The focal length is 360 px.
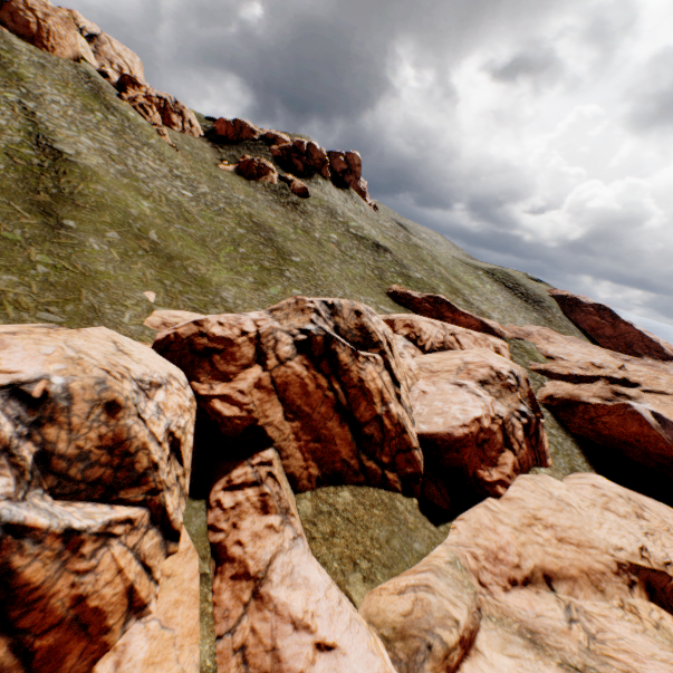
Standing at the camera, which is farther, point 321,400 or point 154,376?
point 321,400

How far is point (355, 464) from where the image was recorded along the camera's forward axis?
20.2 metres

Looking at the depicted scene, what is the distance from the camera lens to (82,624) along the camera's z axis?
10.2m

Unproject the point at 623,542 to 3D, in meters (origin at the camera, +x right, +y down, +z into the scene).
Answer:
(17.48, 12.56, 21.36)

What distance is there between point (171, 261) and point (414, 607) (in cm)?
2828

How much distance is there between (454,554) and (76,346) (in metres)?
19.8

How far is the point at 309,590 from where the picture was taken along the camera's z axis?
13.9 metres

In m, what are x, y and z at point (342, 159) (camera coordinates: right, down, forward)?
(1.18, -35.96, 72.68)

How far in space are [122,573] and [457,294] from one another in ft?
181

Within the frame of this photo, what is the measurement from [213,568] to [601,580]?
68.2ft

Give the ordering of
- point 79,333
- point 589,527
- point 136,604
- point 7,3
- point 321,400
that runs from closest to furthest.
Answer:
point 136,604
point 79,333
point 321,400
point 589,527
point 7,3

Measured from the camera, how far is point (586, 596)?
62.1 feet

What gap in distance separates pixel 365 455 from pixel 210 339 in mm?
10898

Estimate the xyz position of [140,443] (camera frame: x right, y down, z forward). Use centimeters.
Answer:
(-696, 380, 1274)

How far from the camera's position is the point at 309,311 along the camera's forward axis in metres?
22.9

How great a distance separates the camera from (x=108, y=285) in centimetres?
2409

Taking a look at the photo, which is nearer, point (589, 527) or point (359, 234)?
point (589, 527)

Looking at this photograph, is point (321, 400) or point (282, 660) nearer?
point (282, 660)

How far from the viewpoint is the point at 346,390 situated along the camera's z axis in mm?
20884

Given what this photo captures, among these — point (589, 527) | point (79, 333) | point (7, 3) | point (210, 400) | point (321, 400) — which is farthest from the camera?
point (7, 3)

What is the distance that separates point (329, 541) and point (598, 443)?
3401 cm

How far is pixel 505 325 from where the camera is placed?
54.9 meters

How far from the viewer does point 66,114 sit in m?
38.0
